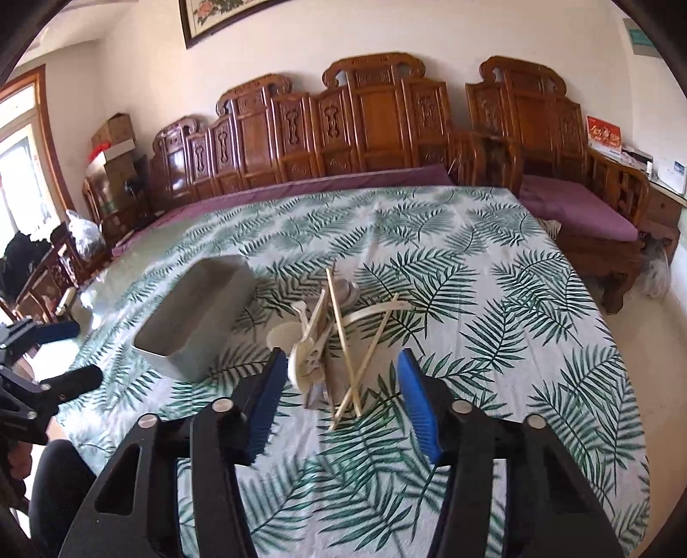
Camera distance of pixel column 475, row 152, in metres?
Estimated at 0.608 m.
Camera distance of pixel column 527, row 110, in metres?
Estimated at 0.835 m.
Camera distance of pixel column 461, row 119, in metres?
Estimated at 1.005 m.
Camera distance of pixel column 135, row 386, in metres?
Estimated at 0.279 m.
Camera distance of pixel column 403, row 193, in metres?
Estimated at 0.624 m.
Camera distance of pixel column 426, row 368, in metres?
Estimated at 0.250 m.
